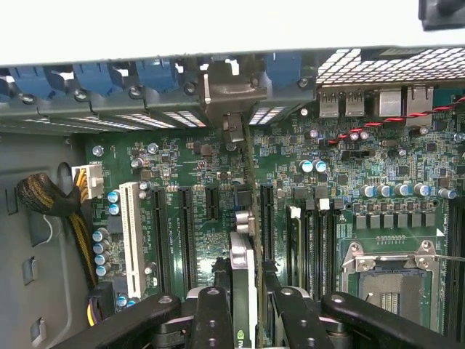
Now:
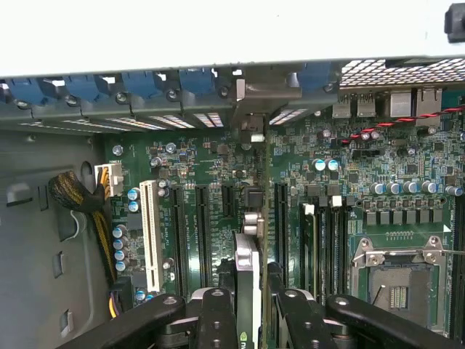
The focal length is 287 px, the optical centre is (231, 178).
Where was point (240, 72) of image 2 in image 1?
[206, 66]
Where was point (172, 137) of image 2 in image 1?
[154, 137]
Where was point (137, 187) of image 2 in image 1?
[118, 189]
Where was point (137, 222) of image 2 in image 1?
[118, 226]
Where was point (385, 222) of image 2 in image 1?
[375, 226]
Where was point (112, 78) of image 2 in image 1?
[71, 74]
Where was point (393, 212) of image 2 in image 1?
[384, 216]
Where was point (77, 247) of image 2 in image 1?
[53, 252]
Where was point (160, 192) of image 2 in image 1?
[141, 194]
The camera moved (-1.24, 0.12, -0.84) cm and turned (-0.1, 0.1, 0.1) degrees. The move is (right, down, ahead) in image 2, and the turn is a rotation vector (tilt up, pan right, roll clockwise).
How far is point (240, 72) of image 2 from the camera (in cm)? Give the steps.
Same point in image 1: (206, 66)
Lens distortion: small
With the camera's turn undone = (206, 66) rotated by (0.1, -0.1, -0.1) degrees = (205, 65)
Disparity in x = 205 - 240 = -35 px
Pixels from centre = 205 - 231 = -26 px
Depth = (focal length * move right - pixels from centre * move ahead) / disparity = (287 * (-1.24) - (-26) * (-0.84)) / (-35) = (-355.88 - 21.84) / (-35) = -377.72 / (-35) = 10.8 cm
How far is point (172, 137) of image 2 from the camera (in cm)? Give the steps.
Same point in image 1: (154, 137)
Lens distortion: small
With the camera's turn undone = (154, 137) rotated by (0.1, -0.1, -0.1) degrees = (153, 137)
Disparity in x = 153 - 172 = -19 px
Pixels from centre = 153 - 231 = -78 px
Depth = (focal length * move right - pixels from centre * move ahead) / disparity = (287 * (-1.24) - (-78) * (-0.84)) / (-19) = (-355.88 - 65.52) / (-19) = -421.4 / (-19) = 22.2 cm
